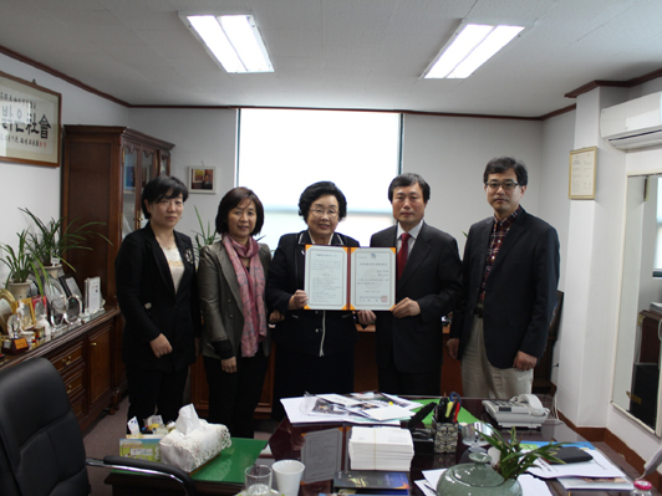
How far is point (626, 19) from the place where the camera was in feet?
8.15

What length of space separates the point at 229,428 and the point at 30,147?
261 centimetres

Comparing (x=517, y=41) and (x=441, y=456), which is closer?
(x=441, y=456)

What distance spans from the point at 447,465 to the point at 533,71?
2.96 metres

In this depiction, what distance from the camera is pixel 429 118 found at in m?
5.28

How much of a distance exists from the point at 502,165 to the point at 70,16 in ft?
8.25

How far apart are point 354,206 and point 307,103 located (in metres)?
1.26

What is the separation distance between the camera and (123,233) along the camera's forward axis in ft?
14.0

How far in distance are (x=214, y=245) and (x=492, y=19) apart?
1908 mm

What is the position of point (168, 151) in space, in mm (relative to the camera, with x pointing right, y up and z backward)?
(-1760, 1052, -5230)

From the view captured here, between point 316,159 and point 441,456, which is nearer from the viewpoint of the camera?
point 441,456

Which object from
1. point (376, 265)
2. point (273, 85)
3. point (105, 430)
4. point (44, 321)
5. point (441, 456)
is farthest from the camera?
point (273, 85)

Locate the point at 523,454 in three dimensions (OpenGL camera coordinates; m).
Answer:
(0.50, -0.53, -1.25)

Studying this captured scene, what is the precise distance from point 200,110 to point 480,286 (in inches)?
155

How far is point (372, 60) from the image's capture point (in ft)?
11.1

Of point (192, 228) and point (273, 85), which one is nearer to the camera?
point (273, 85)

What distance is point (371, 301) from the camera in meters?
2.45

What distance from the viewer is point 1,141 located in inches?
130

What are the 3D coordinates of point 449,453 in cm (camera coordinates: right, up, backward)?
(42, -72, -170)

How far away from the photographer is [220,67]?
3705 millimetres

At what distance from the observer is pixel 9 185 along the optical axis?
3.44 m

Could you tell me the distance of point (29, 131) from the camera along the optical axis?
3.55 metres

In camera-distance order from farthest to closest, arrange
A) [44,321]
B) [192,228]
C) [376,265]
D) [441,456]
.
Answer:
[192,228] → [44,321] → [376,265] → [441,456]
